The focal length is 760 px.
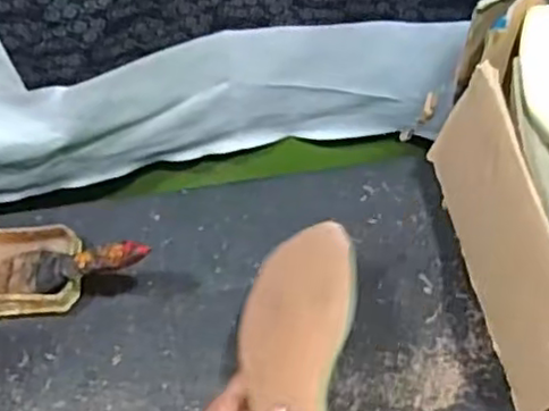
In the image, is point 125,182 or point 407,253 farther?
point 125,182

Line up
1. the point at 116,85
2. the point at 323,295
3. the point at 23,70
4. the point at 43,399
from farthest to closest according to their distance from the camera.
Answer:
the point at 116,85
the point at 23,70
the point at 43,399
the point at 323,295

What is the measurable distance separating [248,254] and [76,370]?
17.2 cm

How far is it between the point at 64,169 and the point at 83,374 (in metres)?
0.385

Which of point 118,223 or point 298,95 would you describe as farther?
point 298,95

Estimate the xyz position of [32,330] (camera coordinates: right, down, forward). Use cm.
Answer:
(-20.0, 10.4, 63.5)

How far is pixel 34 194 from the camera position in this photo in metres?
0.986

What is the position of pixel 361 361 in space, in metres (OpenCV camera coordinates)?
(0.075, 0.135, 0.654)

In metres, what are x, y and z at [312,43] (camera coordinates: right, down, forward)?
(0.043, -0.182, 0.857)

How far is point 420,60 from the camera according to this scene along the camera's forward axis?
864 mm

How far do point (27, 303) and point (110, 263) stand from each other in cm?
10.0

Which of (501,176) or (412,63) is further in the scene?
(412,63)

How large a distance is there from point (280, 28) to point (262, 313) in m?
0.412

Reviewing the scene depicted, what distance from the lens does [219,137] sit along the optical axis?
1008mm

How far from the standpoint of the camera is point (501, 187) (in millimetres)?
533

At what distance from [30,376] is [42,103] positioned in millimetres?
309

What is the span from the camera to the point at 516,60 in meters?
0.593

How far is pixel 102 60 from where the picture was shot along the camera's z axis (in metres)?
0.789

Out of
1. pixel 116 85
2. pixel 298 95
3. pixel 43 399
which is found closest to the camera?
pixel 43 399

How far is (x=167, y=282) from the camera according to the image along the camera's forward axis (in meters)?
0.646

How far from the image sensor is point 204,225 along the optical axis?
2.194ft

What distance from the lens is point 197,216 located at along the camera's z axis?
67.3 centimetres

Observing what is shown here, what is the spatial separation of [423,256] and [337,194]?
0.311 ft
